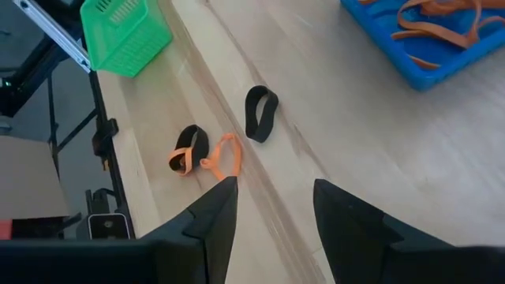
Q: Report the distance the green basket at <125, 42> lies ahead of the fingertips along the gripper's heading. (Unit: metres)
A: 0.252 m from the fingertips.
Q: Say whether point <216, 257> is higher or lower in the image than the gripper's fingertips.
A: Point <216, 257> is lower in the image.
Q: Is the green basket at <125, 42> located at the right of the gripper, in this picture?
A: No
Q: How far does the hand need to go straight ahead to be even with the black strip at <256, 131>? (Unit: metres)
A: Approximately 0.133 m.
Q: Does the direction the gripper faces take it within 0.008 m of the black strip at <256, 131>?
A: No
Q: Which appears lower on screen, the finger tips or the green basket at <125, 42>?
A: In the image, the finger tips appear lower than the green basket at <125, 42>.
